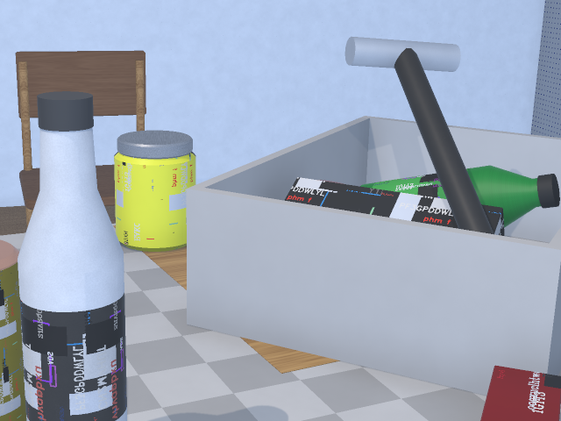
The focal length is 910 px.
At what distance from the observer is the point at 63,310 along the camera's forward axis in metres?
0.503

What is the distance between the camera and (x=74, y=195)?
0.500m

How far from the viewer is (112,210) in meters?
4.204

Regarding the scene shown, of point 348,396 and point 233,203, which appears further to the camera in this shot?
point 233,203

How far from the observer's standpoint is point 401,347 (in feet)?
2.258

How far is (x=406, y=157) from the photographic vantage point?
1065 millimetres

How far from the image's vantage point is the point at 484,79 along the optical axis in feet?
15.821

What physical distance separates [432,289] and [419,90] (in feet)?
0.764

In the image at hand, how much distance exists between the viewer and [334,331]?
0.712 metres

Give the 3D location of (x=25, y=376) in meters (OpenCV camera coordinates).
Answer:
(-0.149, 0.097, 0.530)

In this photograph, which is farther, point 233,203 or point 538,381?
point 233,203

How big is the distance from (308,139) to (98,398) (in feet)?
1.559

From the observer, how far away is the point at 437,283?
66.2cm

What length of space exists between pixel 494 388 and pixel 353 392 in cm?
11.1

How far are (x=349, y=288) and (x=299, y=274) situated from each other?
4.3 centimetres

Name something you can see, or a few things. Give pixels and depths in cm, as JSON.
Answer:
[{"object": "bottle", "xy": [71, 277], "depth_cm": 49.8}, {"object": "hammer", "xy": [427, 114], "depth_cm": 80.7}]

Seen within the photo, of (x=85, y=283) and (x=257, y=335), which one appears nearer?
(x=85, y=283)

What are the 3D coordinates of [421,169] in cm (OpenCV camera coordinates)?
(16.5, -4.8, 106.0)
